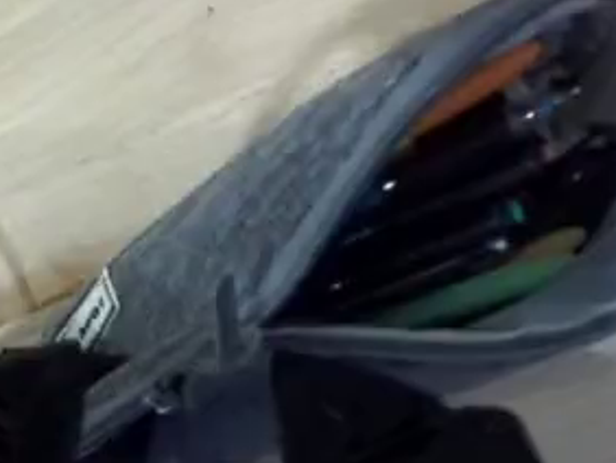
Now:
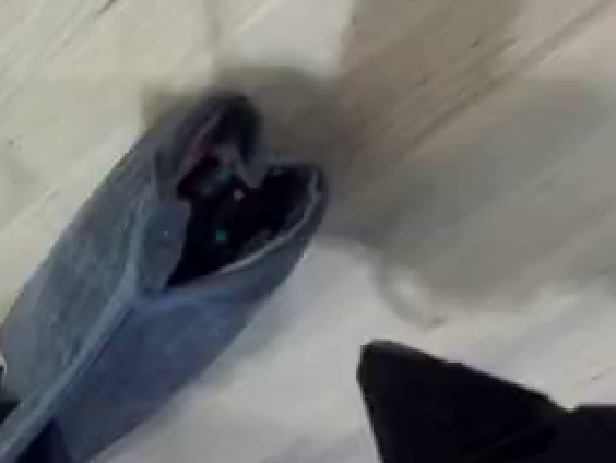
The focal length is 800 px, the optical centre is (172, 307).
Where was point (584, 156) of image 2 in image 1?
out of view
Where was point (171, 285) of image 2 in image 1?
moved
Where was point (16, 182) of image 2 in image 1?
[199, 67]
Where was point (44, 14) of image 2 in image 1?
out of view
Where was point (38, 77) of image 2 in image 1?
out of view
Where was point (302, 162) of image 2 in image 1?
out of view
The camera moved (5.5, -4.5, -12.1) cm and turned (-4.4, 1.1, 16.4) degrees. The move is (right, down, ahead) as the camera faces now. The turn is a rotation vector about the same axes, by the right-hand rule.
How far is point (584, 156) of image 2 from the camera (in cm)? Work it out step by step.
Same point in image 1: out of view, so can't triangulate
Estimated depth: about 33.8 cm
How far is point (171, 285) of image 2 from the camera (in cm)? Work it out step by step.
Same point in image 1: it moved, so can't triangulate
Estimated depth: about 31.9 cm
